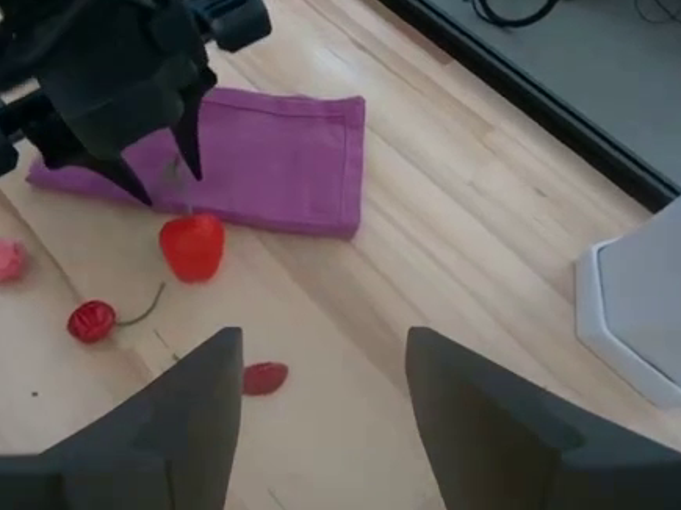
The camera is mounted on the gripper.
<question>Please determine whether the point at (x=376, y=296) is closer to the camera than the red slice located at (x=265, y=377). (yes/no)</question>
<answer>no</answer>
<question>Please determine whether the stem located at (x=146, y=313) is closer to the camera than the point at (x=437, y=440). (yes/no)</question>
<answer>no</answer>
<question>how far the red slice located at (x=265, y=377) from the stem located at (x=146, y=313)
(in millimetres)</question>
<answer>83</answer>
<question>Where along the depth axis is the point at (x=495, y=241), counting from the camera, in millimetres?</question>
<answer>393</answer>
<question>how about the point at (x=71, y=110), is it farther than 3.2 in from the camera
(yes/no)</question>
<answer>yes</answer>
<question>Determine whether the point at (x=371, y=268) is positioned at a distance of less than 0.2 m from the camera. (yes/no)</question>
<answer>no</answer>
